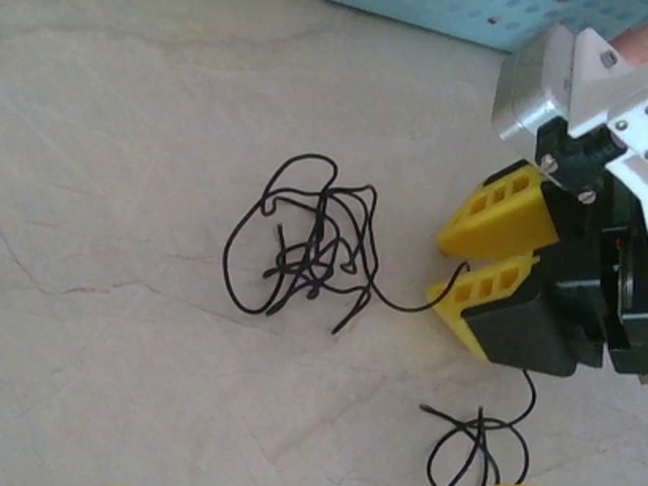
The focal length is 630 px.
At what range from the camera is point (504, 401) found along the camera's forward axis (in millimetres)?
296

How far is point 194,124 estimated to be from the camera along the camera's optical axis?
0.278 m

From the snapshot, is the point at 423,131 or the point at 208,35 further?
the point at 423,131

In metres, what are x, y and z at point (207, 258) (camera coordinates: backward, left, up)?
(-0.255, 0.048, -0.006)

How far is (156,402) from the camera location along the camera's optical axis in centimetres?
22.3

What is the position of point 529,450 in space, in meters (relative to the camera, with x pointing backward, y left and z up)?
(-0.292, -0.097, -0.098)

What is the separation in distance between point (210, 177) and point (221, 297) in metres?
0.055

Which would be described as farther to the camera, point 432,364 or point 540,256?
point 432,364

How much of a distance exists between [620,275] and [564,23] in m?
0.211

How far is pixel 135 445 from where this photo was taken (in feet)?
0.700

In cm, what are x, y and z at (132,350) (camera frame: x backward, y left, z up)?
(-22.7, 7.1, -4.0)

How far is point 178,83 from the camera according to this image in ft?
0.927

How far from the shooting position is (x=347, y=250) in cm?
28.9

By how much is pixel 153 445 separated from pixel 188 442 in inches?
0.50

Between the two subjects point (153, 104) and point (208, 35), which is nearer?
point (153, 104)

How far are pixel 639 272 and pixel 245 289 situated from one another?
147 millimetres

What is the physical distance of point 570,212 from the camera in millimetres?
268

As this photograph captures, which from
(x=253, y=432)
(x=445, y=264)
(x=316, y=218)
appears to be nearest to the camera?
(x=253, y=432)

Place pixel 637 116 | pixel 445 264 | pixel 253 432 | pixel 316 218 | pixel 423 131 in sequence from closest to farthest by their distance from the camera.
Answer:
pixel 637 116 → pixel 253 432 → pixel 316 218 → pixel 445 264 → pixel 423 131

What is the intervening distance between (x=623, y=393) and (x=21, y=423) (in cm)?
29.6

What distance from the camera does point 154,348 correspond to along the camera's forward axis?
231 millimetres

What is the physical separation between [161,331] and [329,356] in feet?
0.236

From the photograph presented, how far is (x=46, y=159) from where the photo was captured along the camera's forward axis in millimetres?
240
